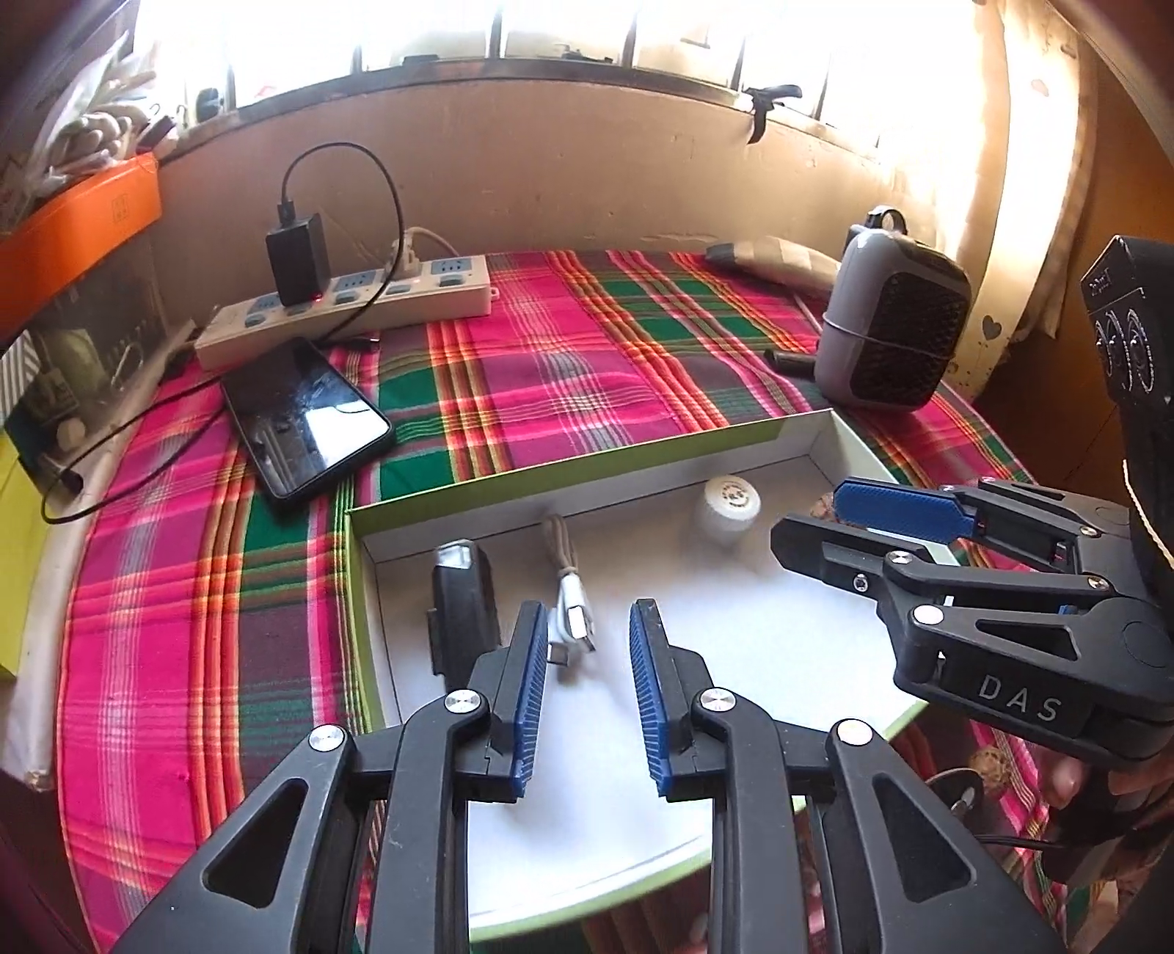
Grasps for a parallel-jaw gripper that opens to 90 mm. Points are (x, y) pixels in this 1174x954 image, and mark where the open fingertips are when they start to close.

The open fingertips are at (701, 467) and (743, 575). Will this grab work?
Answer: No

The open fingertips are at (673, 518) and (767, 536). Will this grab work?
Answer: Yes

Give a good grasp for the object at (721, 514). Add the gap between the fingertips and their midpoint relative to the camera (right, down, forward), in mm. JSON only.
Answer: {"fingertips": [[666, 540], [766, 497]], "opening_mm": 63, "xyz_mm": [62, 8, 203]}

